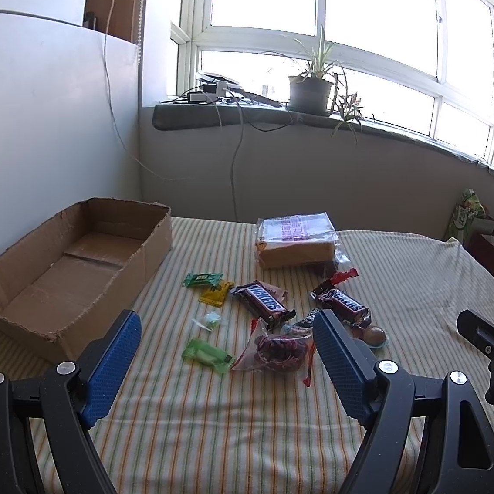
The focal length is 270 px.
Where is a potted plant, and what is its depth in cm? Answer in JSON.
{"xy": [310, 87], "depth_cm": 65.5}
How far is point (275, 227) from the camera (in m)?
0.375
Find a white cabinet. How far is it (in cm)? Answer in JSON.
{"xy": [27, 125], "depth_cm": 28.8}
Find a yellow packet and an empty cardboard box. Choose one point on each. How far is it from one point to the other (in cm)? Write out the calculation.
Yellow packet: pixel (217, 293), depth ≈ 30.8 cm
Empty cardboard box: pixel (70, 275), depth ≈ 31.5 cm
Difference across the image ≈ 20.0 cm
Depth difference = 31.5 - 30.8 = 0.7 cm
Total distance = sqrt(difference across the image^2 + depth difference^2) = sqrt(20.0^2 + 0.7^2) = 20.0 cm
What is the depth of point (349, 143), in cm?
70.2
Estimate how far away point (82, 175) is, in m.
0.479
